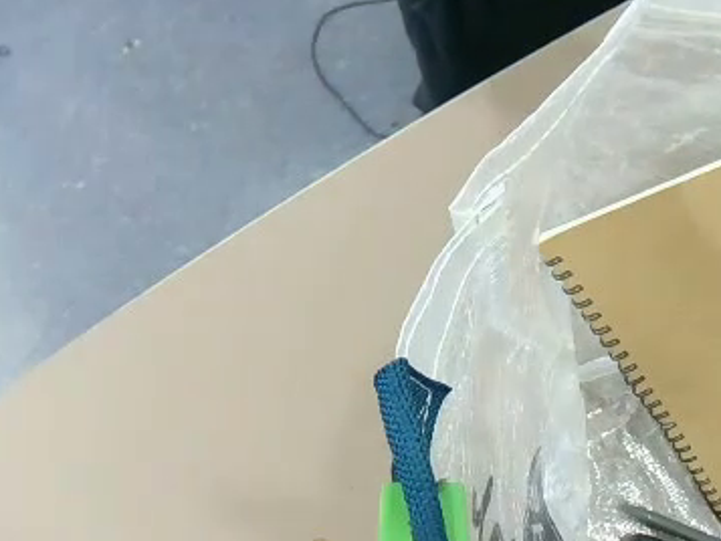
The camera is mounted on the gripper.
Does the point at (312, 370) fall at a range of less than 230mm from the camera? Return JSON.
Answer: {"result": false}
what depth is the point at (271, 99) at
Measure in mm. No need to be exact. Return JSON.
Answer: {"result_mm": 1583}
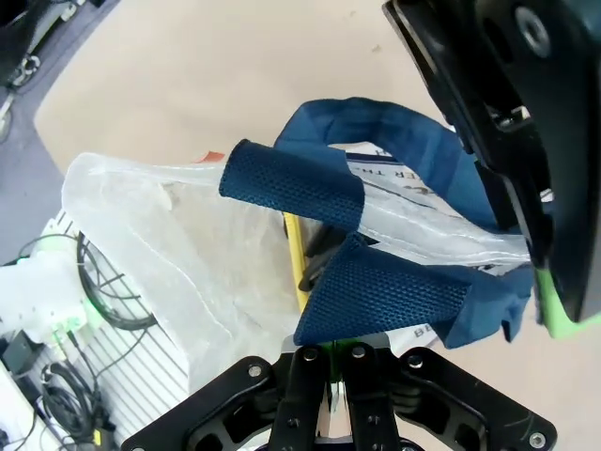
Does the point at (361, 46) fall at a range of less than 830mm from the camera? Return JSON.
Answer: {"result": true}
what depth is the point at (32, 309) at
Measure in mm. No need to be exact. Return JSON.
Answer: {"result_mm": 635}
